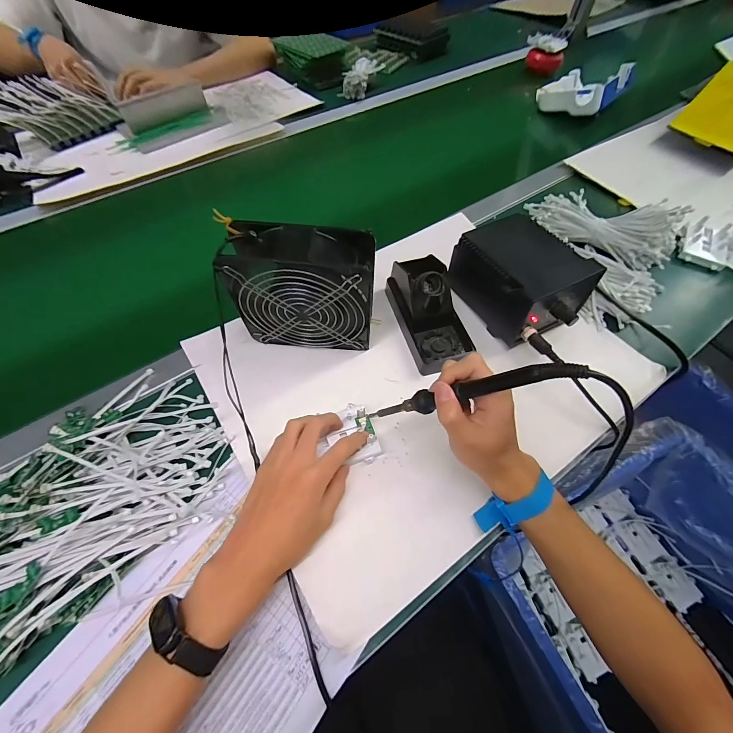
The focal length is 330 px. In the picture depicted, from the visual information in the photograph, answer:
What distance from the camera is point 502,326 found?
0.420 m

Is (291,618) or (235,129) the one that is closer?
(291,618)

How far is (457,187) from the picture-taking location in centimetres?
101.3

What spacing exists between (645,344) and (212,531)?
0.576m

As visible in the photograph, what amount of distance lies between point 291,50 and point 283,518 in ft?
3.328

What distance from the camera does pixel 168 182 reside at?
74.7 cm

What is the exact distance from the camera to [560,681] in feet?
1.277

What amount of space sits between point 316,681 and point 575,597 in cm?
24.3

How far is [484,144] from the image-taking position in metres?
0.931

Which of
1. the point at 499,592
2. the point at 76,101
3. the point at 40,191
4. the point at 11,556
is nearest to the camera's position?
the point at 11,556

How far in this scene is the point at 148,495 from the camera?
0.321 m

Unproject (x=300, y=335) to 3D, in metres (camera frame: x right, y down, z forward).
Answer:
(-0.080, -0.038, 0.400)

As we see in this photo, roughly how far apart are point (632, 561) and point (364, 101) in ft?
3.594

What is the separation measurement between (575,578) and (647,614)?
53 mm

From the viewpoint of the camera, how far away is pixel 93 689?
262 mm

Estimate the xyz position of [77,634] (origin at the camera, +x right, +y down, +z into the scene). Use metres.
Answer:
(-0.245, 0.227, 0.280)

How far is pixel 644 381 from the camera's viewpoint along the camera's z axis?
0.403 meters

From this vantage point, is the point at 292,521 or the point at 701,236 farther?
the point at 701,236

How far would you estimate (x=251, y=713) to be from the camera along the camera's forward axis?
0.843 ft

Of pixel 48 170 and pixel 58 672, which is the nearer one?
pixel 58 672

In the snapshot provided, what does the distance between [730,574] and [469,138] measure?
1.085 m

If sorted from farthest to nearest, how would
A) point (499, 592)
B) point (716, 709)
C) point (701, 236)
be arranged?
point (701, 236) > point (499, 592) > point (716, 709)

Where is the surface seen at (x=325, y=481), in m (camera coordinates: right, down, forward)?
(-0.036, 0.100, 0.288)
